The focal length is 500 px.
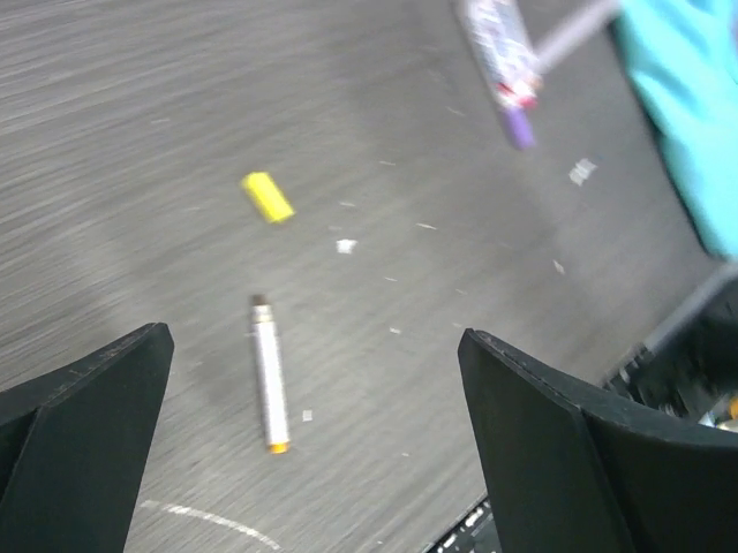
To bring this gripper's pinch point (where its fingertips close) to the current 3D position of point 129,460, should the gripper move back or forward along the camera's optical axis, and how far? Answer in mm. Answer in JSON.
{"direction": "back", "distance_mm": 37}

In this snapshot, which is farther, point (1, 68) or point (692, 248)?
point (692, 248)

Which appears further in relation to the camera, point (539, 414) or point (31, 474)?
point (539, 414)

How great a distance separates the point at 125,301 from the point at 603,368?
35.4cm

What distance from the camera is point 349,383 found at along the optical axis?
302 millimetres

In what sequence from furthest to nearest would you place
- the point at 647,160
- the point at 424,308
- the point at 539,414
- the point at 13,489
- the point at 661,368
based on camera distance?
1. the point at 647,160
2. the point at 661,368
3. the point at 424,308
4. the point at 539,414
5. the point at 13,489

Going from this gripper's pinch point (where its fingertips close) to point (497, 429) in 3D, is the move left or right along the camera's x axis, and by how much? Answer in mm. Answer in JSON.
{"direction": "right", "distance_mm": 47}

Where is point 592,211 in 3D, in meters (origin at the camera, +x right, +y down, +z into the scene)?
(0.182, -0.054, 0.429)

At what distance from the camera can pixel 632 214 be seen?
0.453 m

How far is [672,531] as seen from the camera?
64 mm

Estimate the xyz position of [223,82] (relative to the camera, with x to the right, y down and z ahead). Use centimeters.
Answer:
(-8.7, -11.6, 29.0)

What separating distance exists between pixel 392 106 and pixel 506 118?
0.101 metres

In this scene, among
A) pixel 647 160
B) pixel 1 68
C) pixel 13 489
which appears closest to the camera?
pixel 13 489

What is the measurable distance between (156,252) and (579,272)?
0.319m

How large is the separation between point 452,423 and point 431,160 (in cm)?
18.0

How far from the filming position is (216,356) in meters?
0.266

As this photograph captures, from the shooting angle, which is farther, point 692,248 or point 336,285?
point 692,248

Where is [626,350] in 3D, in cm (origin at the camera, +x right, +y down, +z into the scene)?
(20.8, 6.1, 42.4)

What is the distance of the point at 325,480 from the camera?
11.25 inches

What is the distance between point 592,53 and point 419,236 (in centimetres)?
26.3

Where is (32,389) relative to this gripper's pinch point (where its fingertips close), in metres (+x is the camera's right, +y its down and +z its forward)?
(-0.046, 0.003, -0.061)

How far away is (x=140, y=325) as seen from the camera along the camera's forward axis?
0.249m

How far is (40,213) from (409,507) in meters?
0.268

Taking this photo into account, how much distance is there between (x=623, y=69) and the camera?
1.563 feet

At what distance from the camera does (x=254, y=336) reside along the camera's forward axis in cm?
27.7

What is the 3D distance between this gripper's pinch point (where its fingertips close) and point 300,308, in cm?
14.7

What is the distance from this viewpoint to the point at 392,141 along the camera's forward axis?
343mm
